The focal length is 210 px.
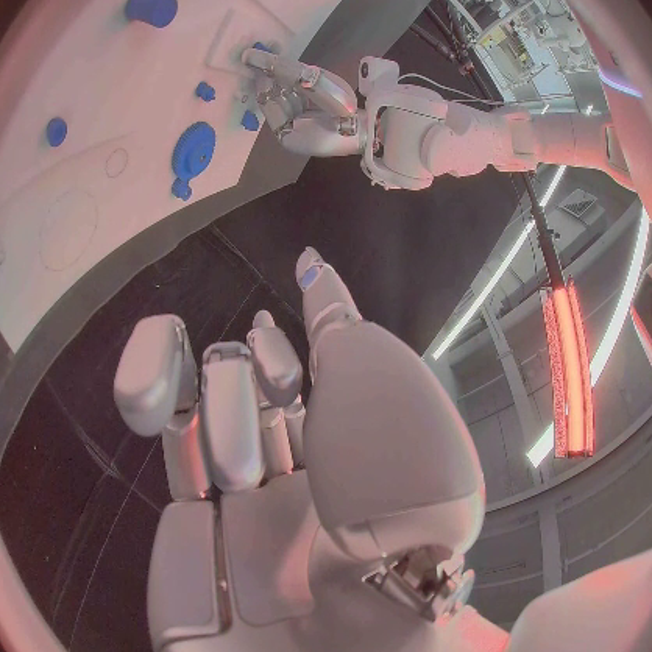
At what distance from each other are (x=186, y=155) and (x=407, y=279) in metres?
1.153

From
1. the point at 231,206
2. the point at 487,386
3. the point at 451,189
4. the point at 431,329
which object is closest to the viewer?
the point at 231,206

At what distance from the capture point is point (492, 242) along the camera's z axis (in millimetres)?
1069

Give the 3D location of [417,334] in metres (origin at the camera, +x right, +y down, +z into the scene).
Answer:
(0.589, 0.039, 1.281)

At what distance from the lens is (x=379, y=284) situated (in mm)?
1145

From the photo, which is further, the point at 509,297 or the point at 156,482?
the point at 509,297

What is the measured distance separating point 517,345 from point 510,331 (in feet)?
0.761

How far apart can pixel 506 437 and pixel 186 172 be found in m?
3.053

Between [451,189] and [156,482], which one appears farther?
[451,189]

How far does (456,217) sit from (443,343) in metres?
1.651

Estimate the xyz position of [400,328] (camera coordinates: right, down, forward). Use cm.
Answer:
(46.0, 0.8, 125.5)

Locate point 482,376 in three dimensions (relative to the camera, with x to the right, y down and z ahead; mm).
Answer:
(2121, 520, 2332)

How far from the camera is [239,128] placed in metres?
0.247

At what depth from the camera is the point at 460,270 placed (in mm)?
1133

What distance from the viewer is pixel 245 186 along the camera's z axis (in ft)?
1.334

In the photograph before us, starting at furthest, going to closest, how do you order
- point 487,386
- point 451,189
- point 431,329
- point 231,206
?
1. point 487,386
2. point 431,329
3. point 451,189
4. point 231,206

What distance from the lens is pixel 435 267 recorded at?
44.15 inches

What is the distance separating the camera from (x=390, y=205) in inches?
38.99

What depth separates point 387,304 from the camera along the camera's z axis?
1.192 metres

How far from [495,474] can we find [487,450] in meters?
0.304

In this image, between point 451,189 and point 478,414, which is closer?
point 451,189

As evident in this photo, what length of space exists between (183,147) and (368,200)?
95.4 cm

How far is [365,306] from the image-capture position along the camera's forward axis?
118.6 centimetres
